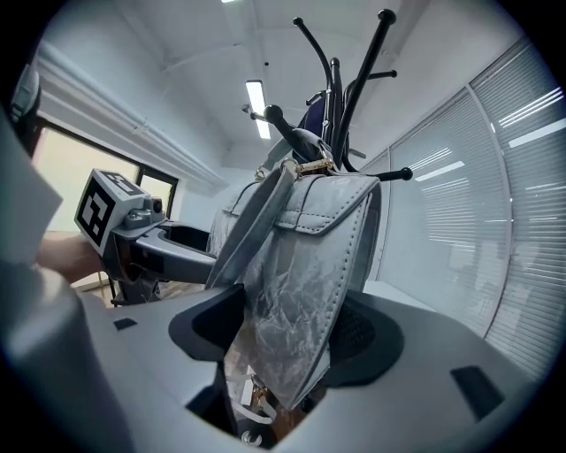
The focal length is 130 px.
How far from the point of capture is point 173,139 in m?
1.570

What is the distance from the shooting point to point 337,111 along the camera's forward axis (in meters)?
0.194

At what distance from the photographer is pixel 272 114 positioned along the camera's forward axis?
0.119 metres

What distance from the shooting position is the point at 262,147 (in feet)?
10.264

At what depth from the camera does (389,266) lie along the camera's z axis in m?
1.080

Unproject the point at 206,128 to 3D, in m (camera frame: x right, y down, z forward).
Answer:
(-1.601, -1.995, 2.187)

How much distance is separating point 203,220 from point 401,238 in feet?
12.119

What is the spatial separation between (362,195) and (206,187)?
3.716 meters

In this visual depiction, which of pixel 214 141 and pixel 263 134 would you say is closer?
pixel 263 134

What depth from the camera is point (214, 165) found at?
113.17 inches

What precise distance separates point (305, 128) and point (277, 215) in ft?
0.935

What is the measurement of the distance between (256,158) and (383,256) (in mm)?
3275

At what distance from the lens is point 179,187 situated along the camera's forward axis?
2.336 metres

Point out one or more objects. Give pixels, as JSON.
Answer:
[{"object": "bag", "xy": [301, 284]}]

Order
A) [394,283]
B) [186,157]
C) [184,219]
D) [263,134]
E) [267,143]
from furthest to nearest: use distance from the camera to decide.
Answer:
1. [267,143]
2. [184,219]
3. [263,134]
4. [186,157]
5. [394,283]

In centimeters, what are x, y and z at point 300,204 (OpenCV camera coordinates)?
(1.0, -1.3, 8.4)

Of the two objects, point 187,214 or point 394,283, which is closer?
point 394,283

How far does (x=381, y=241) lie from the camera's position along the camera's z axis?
1.256 metres
